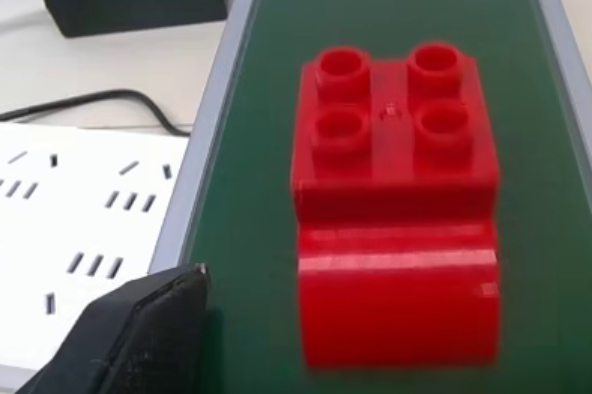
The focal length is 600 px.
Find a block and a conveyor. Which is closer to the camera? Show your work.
Block: at (395, 218), depth ≈ 9.7 cm
Conveyor: at (380, 2), depth ≈ 17.6 cm
Compare the depths: 9.7 < 17.6
Answer: block
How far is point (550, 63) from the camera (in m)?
0.152
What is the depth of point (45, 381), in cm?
6.3
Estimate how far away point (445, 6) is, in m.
0.172
